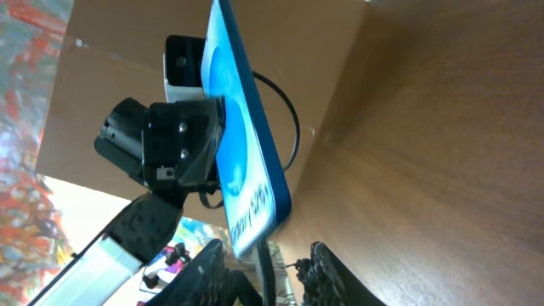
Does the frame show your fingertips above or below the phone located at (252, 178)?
below

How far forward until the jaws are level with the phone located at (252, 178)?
about 4.0 centimeters

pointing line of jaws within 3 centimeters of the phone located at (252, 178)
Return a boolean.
true

